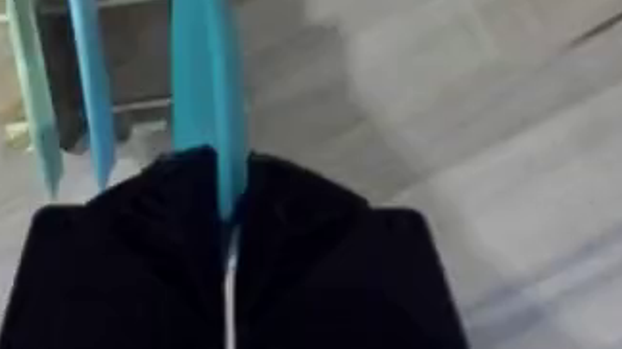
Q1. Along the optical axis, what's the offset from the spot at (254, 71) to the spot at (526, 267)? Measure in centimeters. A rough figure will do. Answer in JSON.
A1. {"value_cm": 6}

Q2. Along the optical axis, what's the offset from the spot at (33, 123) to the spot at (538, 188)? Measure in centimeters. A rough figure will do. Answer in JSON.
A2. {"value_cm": 18}

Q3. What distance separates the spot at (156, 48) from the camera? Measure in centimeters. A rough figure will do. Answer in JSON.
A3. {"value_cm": 37}

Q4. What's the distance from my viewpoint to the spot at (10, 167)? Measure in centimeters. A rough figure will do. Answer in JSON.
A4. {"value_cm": 37}

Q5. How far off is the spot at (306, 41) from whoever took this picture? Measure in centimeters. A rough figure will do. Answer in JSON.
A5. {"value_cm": 38}

